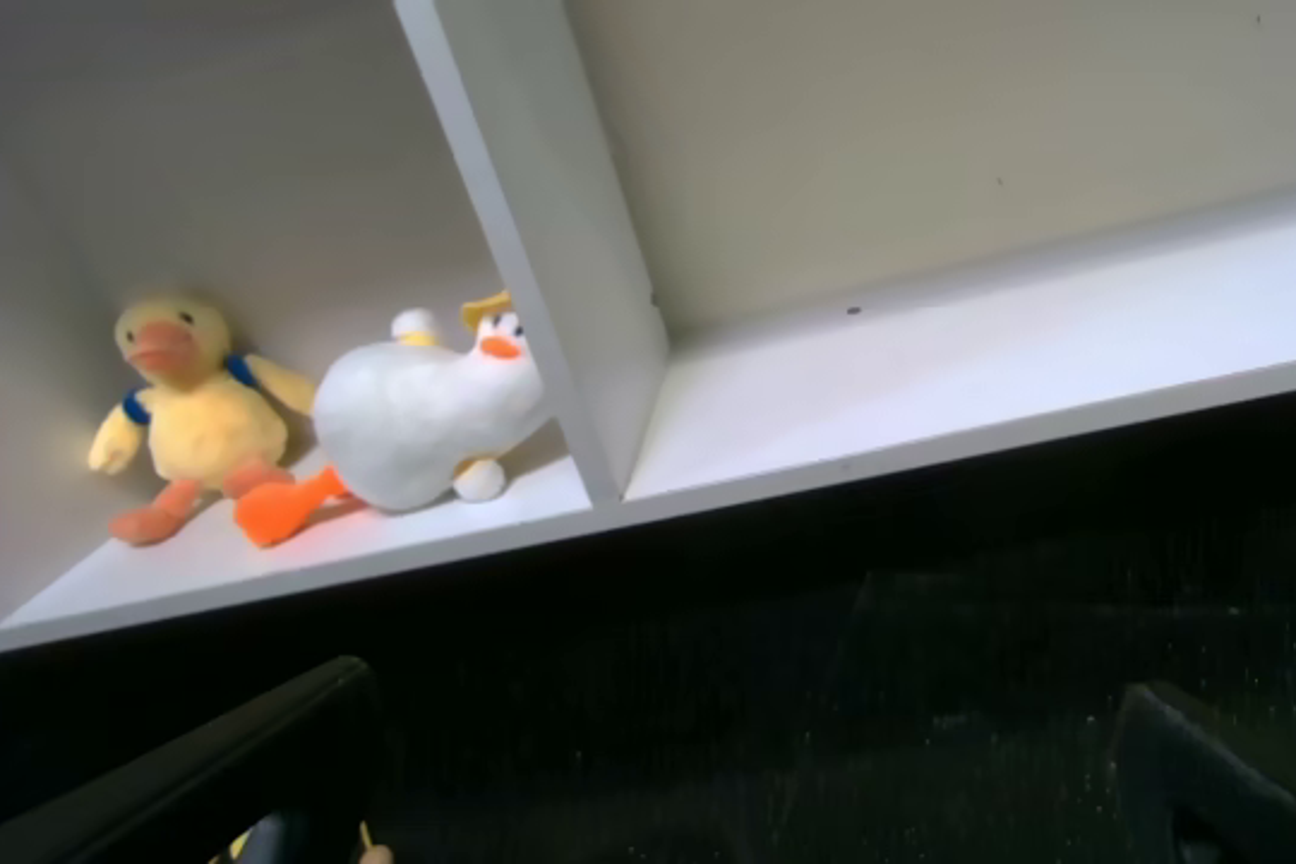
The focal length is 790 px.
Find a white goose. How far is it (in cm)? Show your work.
Location: (428, 418)
Endpoints: (368, 346), (401, 511)
Span in the image = √((401 − 368)² + (511 − 346)²) = 168 px
True span ≈ 7.5 cm
Distance from the camera = focal length × true span ÷ span in the image = 790 × 7.5 ÷ 168 = 35.3 cm
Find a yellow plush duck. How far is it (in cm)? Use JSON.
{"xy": [188, 397], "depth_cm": 41.4}
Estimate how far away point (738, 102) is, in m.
0.420
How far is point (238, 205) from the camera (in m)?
0.412
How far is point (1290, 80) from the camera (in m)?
0.428
